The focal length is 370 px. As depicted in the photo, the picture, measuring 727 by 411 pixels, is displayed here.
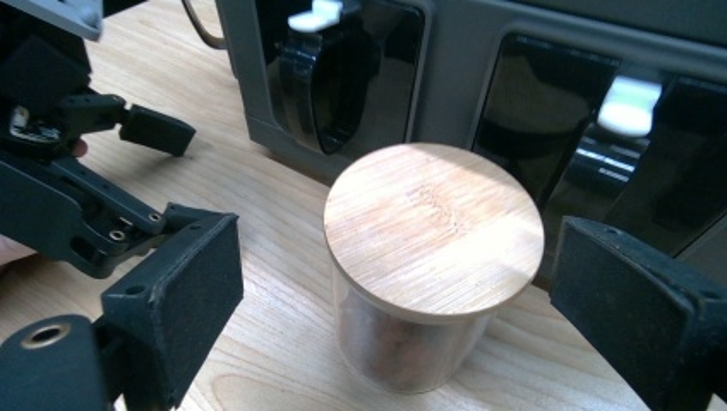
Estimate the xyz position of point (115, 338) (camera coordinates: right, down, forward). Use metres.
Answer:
(-0.040, 0.022, 0.060)

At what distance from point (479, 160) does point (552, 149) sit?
0.026m

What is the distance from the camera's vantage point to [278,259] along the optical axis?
206 millimetres

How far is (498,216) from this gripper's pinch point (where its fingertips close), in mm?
34

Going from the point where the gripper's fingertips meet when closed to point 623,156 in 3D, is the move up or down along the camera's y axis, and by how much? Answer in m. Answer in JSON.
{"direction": "up", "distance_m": 0.020}

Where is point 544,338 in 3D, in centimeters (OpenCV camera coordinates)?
(8.8, 6.4, 17.9)

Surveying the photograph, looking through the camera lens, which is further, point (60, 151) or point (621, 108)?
point (60, 151)

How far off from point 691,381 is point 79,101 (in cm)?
25.7

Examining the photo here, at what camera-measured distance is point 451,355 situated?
12.7 cm

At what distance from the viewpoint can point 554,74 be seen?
11.6 cm

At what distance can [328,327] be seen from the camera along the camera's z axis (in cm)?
18.1

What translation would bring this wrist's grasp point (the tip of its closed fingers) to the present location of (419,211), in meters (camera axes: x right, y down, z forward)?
(0.009, -0.005, 0.005)

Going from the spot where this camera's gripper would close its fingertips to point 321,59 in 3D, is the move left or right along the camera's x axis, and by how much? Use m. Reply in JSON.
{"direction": "left", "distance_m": 0.025}

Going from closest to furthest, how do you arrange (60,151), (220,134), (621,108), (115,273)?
1. (621,108)
2. (60,151)
3. (115,273)
4. (220,134)

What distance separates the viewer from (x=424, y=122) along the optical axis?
0.160 metres

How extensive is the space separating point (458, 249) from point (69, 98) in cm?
20.8

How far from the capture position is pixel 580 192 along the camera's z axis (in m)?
0.109

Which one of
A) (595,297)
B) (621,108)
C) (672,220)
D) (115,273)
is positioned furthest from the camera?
(115,273)

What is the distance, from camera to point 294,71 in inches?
5.64

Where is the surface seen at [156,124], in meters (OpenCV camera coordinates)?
(-0.130, -0.051, 0.235)

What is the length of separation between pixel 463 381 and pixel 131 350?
14.5cm

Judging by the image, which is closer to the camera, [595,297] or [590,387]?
[595,297]

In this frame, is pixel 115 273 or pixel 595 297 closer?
pixel 595 297

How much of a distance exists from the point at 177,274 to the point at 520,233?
92 millimetres

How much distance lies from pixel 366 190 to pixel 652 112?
8.8cm

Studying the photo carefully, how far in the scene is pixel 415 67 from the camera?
0.141 m

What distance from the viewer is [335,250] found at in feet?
0.355
